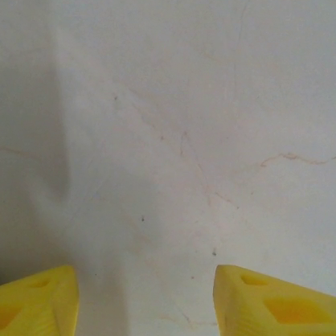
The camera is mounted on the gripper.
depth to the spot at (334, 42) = 12.6 cm.
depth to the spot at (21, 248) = 8.8 cm.
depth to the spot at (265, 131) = 11.9 cm.
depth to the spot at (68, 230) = 9.4 cm.
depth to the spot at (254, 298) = 7.2 cm.
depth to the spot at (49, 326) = 7.0 cm.
